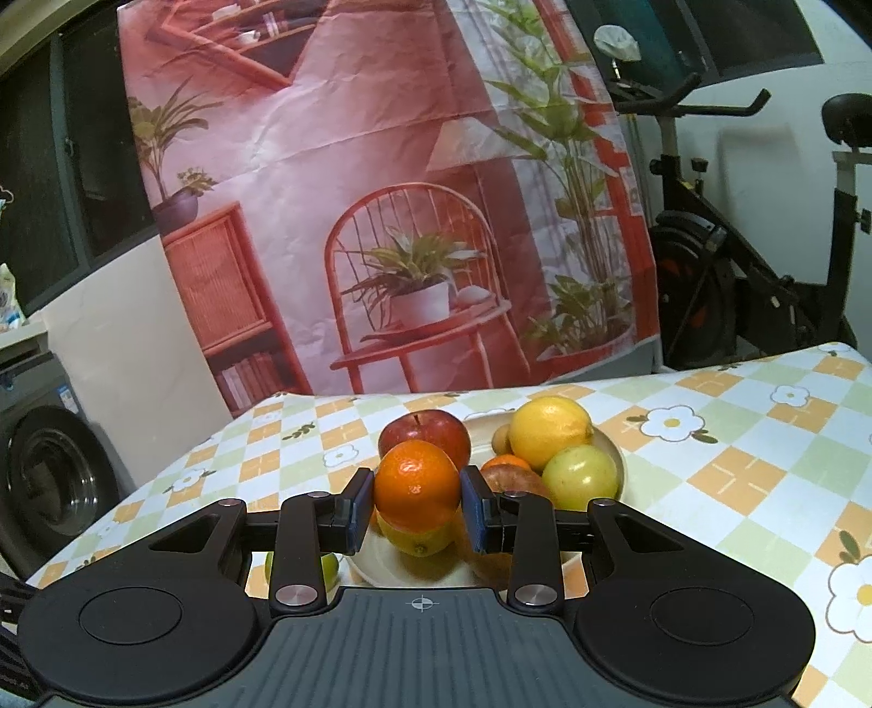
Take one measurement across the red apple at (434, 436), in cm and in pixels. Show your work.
True size ≈ 6.6 cm
Edges: (383, 428), (470, 443)
Apparent size = sqrt((470 - 383)^2 + (443 - 428)^2) = 88 px
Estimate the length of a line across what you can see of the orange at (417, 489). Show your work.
True size ≈ 3.5 cm
Edges: (417, 439), (417, 533)
Apparent size = 533 - 439 = 94 px
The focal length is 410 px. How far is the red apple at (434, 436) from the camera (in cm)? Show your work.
Distance from the camera = focal length * true size / apparent size = 410 * 6.6 / 88 = 30.8 cm
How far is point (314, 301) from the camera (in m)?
0.893
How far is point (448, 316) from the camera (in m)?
0.973
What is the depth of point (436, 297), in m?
0.954
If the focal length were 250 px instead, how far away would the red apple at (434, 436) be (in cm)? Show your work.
Distance from the camera = focal length * true size / apparent size = 250 * 6.6 / 88 = 18.8 cm
